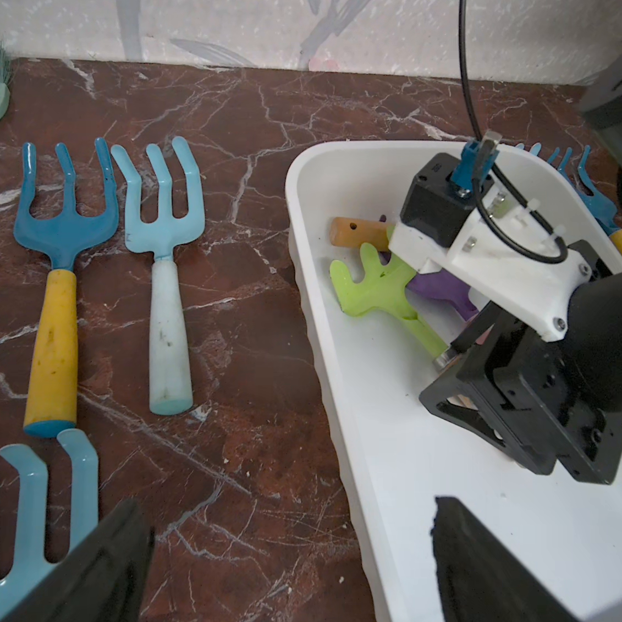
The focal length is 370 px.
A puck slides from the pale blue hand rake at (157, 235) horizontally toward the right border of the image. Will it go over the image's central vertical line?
yes

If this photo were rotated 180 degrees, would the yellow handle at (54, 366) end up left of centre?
no

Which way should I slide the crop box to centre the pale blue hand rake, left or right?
left

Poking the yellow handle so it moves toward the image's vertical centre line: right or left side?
left

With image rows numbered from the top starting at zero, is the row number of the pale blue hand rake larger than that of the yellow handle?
no

